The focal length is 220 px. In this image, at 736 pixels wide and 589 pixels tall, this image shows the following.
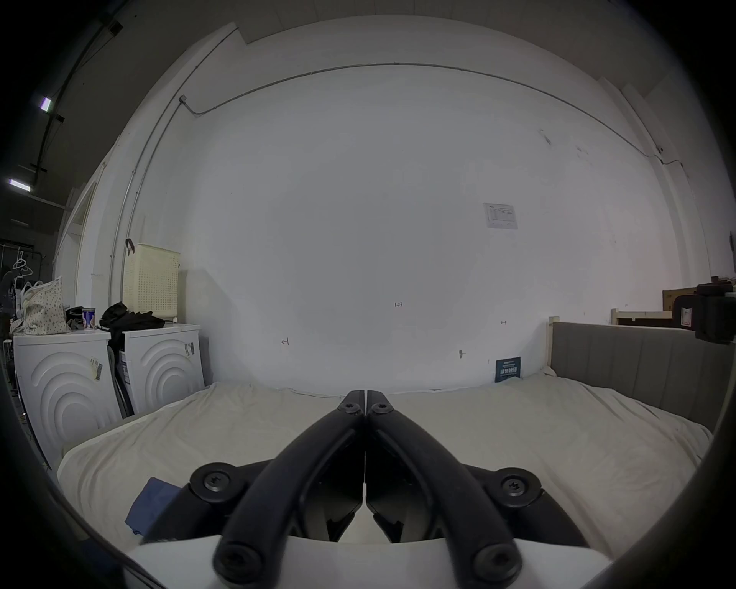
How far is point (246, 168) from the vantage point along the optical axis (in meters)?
1.280

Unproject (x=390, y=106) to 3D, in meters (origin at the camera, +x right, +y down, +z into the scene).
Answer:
(0.166, -1.401, 1.216)

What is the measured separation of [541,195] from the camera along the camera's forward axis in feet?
3.614

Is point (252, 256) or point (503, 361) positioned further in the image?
point (252, 256)

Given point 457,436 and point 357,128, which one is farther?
point 357,128

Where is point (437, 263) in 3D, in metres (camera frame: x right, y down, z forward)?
(0.374, -0.176, 1.141)

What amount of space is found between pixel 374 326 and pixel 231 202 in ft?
4.308

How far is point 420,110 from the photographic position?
1198 millimetres

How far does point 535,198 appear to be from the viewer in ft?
3.626

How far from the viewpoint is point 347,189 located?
47.28 inches

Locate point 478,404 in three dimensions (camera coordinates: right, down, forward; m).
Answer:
(0.479, 0.473, 0.796)

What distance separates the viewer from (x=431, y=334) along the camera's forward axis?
3.678 ft

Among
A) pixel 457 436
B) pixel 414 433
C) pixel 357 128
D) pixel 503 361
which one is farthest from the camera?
pixel 357 128

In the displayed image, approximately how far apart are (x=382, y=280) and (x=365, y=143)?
927 mm

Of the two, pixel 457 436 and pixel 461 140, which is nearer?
pixel 457 436

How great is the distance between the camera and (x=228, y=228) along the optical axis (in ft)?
4.142

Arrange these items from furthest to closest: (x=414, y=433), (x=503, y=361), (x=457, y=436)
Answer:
(x=503, y=361) → (x=457, y=436) → (x=414, y=433)

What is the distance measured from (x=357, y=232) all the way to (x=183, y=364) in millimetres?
1294

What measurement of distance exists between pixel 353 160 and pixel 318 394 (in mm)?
1390

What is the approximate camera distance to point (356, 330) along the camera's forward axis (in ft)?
3.778

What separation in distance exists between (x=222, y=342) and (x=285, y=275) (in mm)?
652

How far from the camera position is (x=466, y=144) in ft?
3.805

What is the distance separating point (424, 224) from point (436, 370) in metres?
0.809
